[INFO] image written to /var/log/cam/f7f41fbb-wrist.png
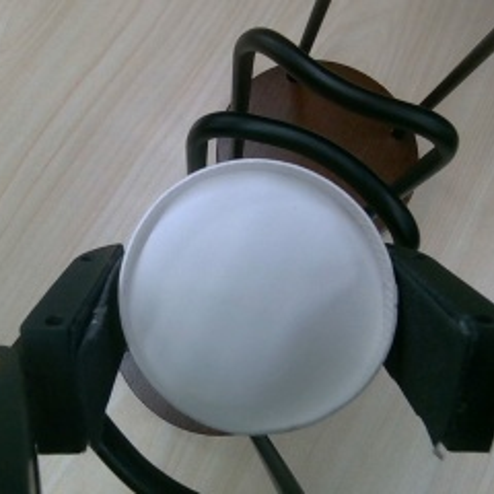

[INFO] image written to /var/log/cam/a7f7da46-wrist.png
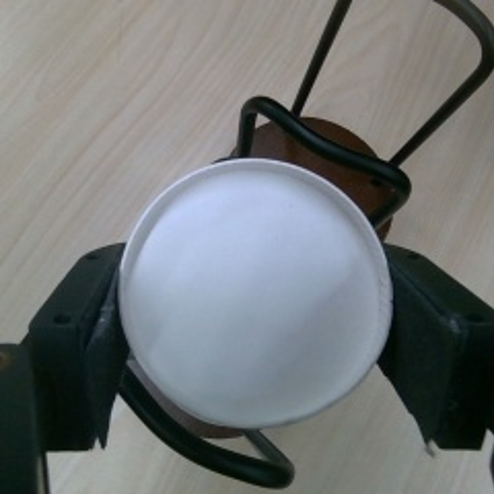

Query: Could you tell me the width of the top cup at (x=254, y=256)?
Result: 0.050 meters
